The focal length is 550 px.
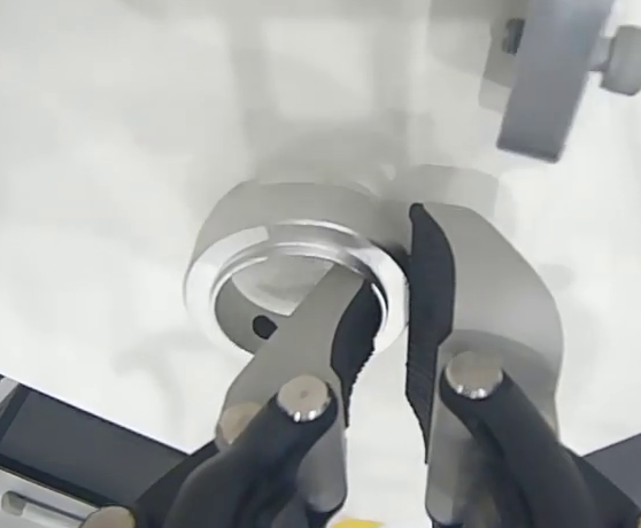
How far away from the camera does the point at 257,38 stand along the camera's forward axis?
0.326 ft

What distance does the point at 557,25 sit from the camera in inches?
2.58

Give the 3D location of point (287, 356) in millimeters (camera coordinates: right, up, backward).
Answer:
(-6, -16, -98)

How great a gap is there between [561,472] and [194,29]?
0.308ft

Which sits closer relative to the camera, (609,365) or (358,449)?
(609,365)

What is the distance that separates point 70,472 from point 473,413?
4.799 feet

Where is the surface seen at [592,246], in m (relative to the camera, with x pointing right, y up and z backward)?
(0.061, 0.004, -0.118)

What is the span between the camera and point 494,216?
117mm

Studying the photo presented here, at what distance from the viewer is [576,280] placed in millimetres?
126

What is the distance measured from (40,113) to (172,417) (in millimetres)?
113

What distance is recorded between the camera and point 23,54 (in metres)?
0.109

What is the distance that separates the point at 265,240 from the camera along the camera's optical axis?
0.368ft

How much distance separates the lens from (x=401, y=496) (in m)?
0.220

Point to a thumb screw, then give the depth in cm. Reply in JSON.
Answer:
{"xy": [634, 61], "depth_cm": 7.1}

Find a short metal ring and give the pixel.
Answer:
[263,248]

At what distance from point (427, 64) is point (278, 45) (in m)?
0.027

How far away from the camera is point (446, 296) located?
9.6 centimetres

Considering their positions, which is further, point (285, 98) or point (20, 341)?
point (20, 341)

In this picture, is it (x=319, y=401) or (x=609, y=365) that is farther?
(x=609, y=365)
